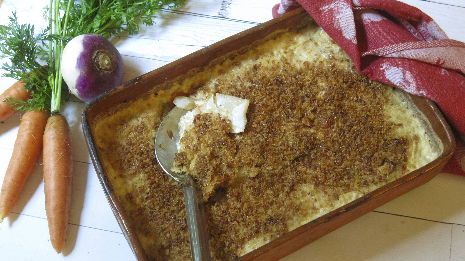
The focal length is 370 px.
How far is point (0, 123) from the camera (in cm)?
43.5
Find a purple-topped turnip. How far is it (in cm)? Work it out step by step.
Pixel: (91, 66)
Edge pixels: (88, 33), (93, 98)
Apparent size = sqrt((93 - 88)^2 + (98 - 33)^2) = 65 px
Real size ≈ 6.9 cm
Depth = focal length * real size / apparent size = 370 * 6.9 / 65 = 39.3 cm
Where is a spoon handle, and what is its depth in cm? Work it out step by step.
Pixel: (196, 222)
Edge pixels: (189, 177), (201, 260)
Apparent size = sqrt((201 - 189)^2 + (260 - 177)^2) = 84 px
Real size ≈ 7.5 cm
Depth = focal length * real size / apparent size = 370 * 7.5 / 84 = 33.0 cm
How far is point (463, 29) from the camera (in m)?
0.46
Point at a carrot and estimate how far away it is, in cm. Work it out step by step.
Pixel: (57, 177)
Edge pixels: (57, 114), (57, 252)
Apparent size = 252 - 114 = 138 px
Real size ≈ 14.6 cm
Depth = focal length * real size / apparent size = 370 * 14.6 / 138 = 39.1 cm
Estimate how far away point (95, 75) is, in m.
0.40
